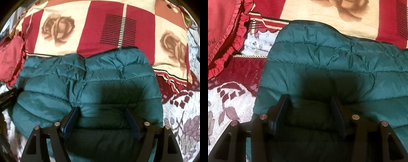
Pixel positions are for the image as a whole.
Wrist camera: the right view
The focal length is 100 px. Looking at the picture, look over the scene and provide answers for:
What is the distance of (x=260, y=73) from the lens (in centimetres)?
26.2

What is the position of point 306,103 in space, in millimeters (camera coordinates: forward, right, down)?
(118, -2, 26)

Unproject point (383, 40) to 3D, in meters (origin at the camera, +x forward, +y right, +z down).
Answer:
(0.221, 0.216, -0.112)

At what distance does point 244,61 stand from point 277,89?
0.223 m

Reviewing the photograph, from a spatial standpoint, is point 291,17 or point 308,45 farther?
point 291,17

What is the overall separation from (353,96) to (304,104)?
59 mm

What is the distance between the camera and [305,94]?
12.2cm

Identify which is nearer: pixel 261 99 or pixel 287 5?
pixel 261 99

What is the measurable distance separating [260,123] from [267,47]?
0.856 ft

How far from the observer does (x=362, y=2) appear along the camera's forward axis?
195 millimetres

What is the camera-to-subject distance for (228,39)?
0.235 meters

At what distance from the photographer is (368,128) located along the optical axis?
0.217 feet

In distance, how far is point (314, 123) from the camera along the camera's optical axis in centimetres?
10.1

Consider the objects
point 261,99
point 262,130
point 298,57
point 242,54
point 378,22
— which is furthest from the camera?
point 242,54

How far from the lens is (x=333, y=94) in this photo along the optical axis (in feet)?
0.393

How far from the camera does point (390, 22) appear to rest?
197 millimetres

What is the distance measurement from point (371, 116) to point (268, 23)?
1.017 feet
